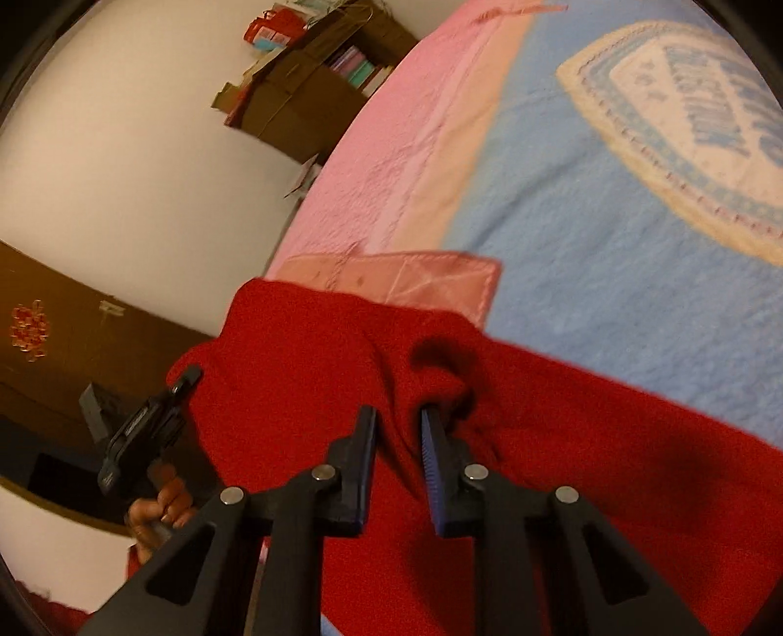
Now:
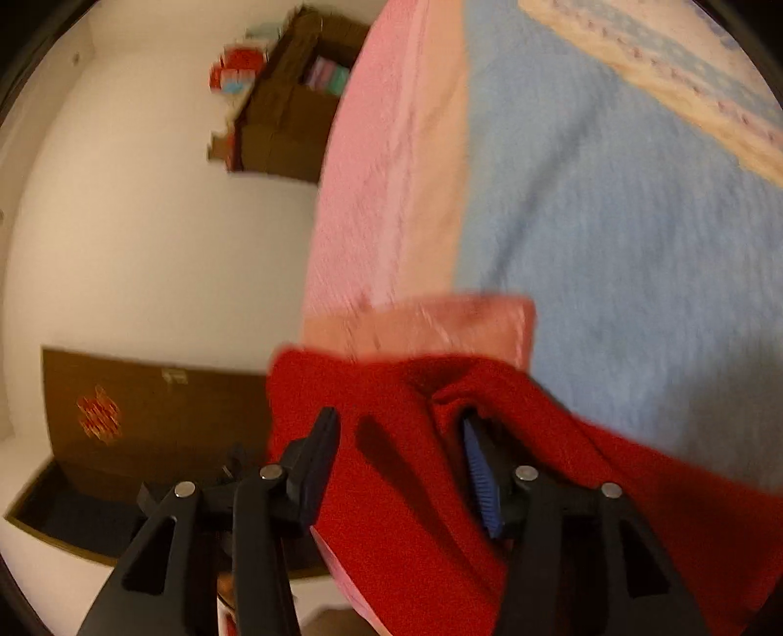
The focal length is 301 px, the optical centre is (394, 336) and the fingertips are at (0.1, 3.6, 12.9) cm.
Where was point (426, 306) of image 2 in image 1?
[415, 257]
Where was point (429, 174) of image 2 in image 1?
[441, 169]
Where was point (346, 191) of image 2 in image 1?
[362, 165]
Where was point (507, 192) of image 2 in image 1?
[499, 194]
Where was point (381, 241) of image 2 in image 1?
[386, 208]
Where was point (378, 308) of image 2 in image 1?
[369, 255]
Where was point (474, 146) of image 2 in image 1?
[482, 159]
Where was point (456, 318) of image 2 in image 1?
[439, 268]
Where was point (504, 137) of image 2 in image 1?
[507, 159]
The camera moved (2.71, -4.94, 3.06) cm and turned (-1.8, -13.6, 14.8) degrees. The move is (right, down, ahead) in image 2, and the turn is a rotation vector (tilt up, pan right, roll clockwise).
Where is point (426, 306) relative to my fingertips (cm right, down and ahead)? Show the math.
Match in image 1: (415, 257)
Lens distortion: small
Corrected for the turn = (415, 257) rotated by (1.8, 13.6, -14.8) degrees = (465, 231)
Parallax in y = 231 − 306 = -75 px
Pixels from centre = 231 − 336 = -105 px
Depth = (focal length × move down − pixels from centre × move ahead) / parallax = (301 × (-4.94) − (-105) × 3.06) / (-75) = (-1486.94 − (-321.3)) / (-75) = -1165.64 / (-75) = 15.5 cm
Right of the camera = (x − centre x) × depth / focal length = (426 − 394) × 15.5 / 301 = 1.6 cm
Down from the camera = (y − centre y) × depth / focal length = (306 − 336) × 15.5 / 301 = -1.5 cm
Offset = (right, down, depth) − fingertips = (1.6, -1.5, 15.5) − (0.1, 3.6, 12.9) = (1.5, -5.1, 2.6) cm
Would closing now pinch that exact spot? no
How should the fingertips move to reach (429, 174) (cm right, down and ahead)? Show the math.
Match in image 1: (441, 169)
Lens distortion: too large to triangulate
Depth by eye ≈ 15.3 cm
Right of the camera ≈ 2.0 cm
Down from the camera ≈ -9.2 cm
Offset = (right, down, depth) − fingertips = (2.0, -9.2, 15.3) − (0.1, 3.6, 12.9) = (1.9, -12.8, 2.4) cm
Would closing now pinch that exact spot? no
